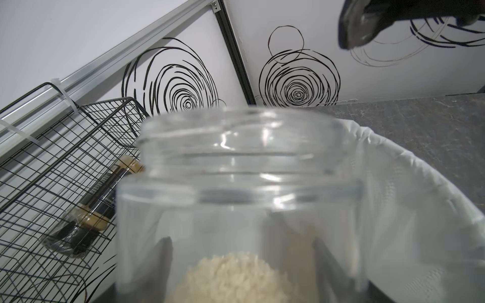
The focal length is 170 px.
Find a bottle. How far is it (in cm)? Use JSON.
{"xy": [69, 239], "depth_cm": 16.3}
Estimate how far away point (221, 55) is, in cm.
61.4
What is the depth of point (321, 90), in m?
0.659
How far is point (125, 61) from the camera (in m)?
0.321
